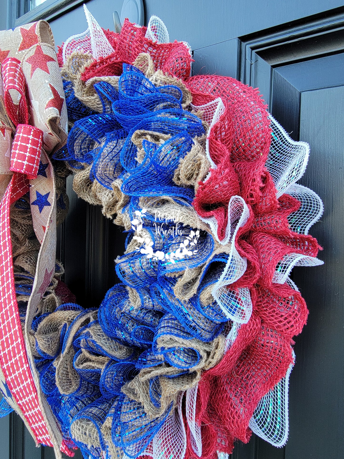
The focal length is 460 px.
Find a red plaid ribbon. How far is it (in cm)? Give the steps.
Pixel: (26, 150)
Edges: (27, 177), (28, 125)
Apparent size = √((28 − 27)² + (177 − 125)²) = 52 px
True size ≈ 6.0 cm
Distance = focal length × true size ÷ apparent size = 460 × 6.0 ÷ 52 = 53.1 cm
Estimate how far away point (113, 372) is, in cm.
53.6
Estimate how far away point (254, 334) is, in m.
0.48
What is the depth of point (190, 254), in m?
0.47
